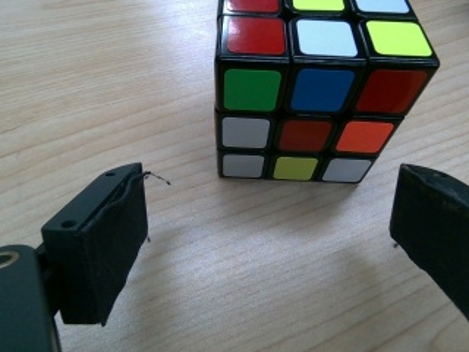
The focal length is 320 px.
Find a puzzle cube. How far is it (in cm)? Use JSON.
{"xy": [320, 94], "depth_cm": 7.8}
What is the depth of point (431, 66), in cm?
7.2
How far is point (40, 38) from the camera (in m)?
0.170
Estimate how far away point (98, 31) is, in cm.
17.4
